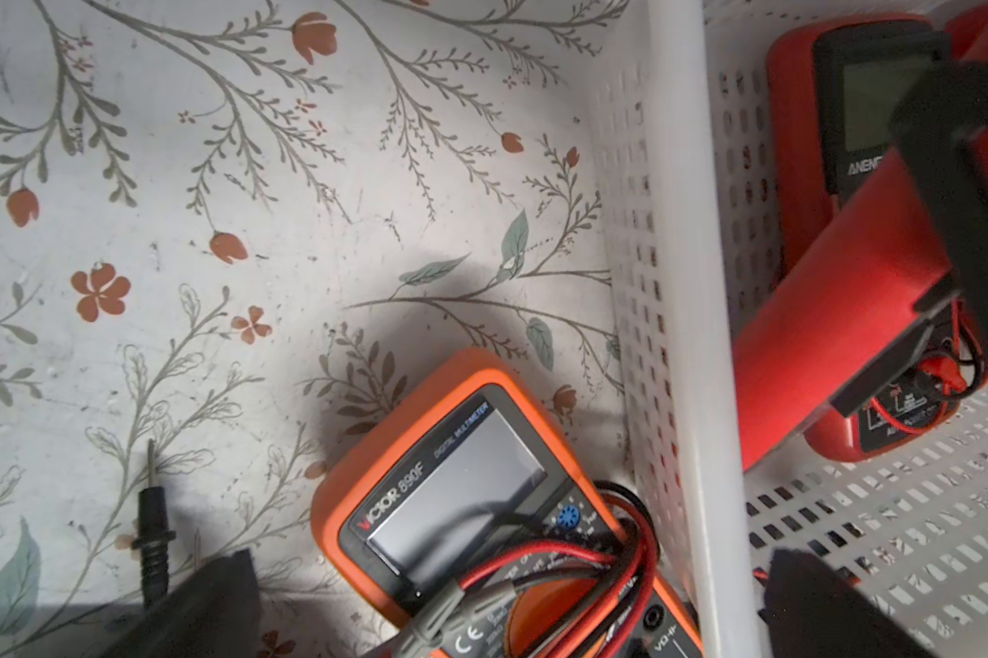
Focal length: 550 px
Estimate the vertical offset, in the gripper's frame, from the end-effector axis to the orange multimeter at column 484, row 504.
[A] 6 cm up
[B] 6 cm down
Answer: B
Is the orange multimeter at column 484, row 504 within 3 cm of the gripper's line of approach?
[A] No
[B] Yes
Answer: A
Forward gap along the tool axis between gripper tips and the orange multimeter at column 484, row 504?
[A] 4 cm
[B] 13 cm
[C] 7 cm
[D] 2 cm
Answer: C
